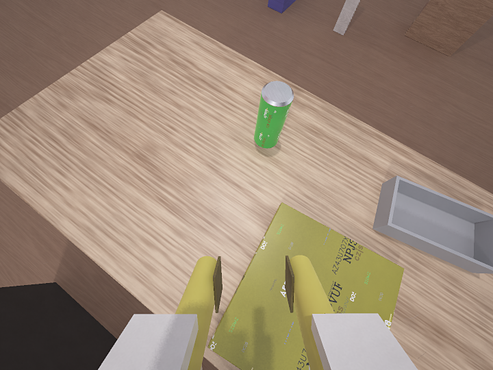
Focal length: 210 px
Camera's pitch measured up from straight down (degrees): 22
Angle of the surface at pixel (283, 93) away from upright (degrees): 90
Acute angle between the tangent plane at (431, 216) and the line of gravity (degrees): 90
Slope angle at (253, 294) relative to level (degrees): 0
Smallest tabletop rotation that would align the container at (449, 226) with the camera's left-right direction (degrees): 24
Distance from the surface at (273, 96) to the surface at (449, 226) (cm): 42.2
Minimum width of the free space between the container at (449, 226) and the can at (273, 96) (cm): 23.5
